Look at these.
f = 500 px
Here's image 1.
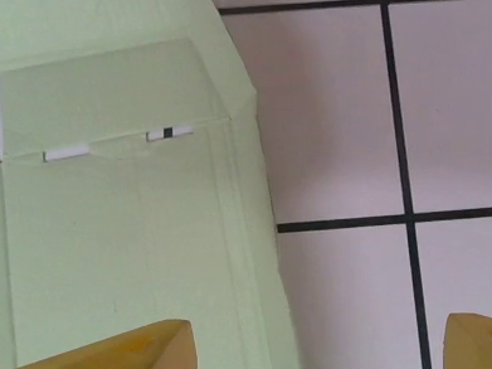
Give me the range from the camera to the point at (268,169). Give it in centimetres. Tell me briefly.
The depth is 21.3 cm.
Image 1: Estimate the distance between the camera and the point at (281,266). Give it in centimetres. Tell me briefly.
Close to 20.6 cm.
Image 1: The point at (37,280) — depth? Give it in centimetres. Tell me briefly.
Roughly 21.7 cm.
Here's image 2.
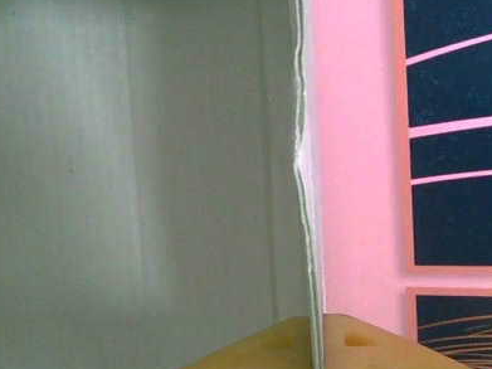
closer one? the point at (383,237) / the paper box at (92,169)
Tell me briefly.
Pretty sure it's the paper box at (92,169).
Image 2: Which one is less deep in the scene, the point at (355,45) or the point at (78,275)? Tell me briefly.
It looks like the point at (78,275) is nearer.
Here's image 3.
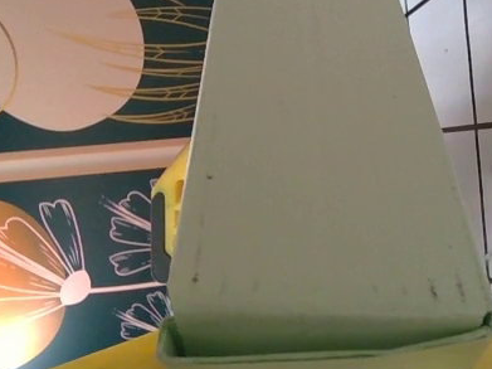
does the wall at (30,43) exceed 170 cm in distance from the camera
Nope
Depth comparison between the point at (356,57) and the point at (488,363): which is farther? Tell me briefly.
That's the point at (356,57).
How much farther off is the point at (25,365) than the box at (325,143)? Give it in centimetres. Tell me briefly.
71.2 cm behind.
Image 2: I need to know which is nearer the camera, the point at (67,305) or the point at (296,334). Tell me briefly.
The point at (296,334) is closest.
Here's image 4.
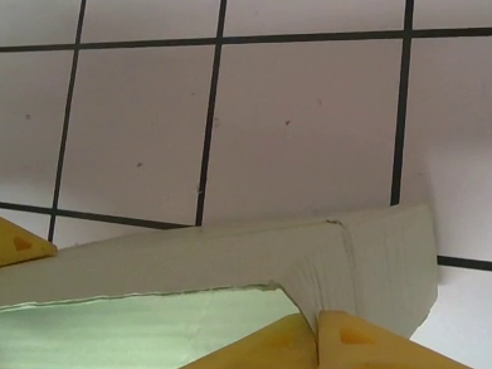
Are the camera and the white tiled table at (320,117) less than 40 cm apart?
Yep
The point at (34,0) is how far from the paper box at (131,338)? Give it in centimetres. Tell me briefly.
roughly 27.3 cm
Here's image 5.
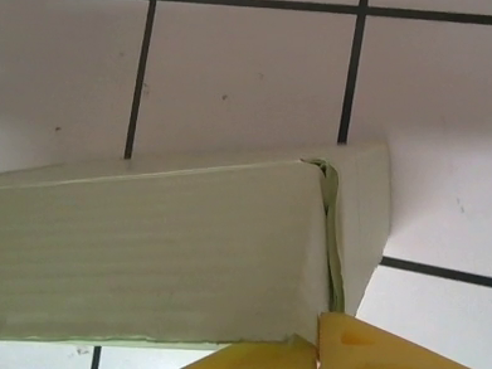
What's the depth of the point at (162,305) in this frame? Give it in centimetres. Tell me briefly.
Around 7.9 cm.
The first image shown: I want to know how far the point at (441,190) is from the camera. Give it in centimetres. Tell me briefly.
Roughly 20.2 cm from the viewpoint.
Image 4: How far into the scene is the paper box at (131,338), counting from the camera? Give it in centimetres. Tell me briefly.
It's 13.7 cm away.
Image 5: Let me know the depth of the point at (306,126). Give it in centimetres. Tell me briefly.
It's roughly 20.9 cm from the lens.
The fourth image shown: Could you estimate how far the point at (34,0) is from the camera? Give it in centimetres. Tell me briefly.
Estimated at 33.2 cm.
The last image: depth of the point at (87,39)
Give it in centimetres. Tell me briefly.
Roughly 25.0 cm from the viewpoint.
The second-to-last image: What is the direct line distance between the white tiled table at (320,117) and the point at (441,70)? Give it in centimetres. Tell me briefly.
Somewhere around 6.0 cm.
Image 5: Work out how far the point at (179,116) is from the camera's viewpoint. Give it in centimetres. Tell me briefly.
Roughly 23.1 cm from the viewpoint.
